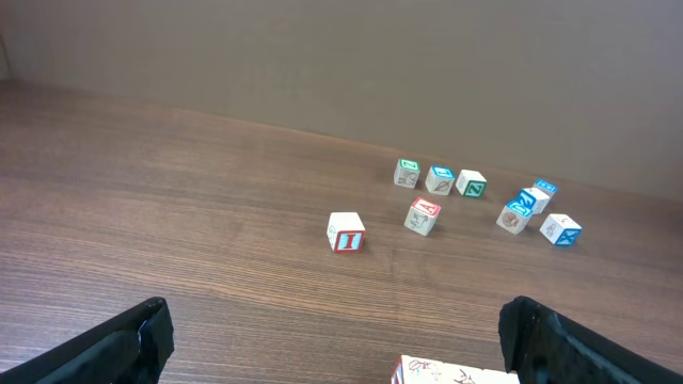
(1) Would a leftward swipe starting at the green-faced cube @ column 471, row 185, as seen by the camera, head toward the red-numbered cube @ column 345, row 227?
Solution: yes
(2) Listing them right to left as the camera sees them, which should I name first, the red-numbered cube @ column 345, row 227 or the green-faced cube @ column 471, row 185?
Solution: the green-faced cube
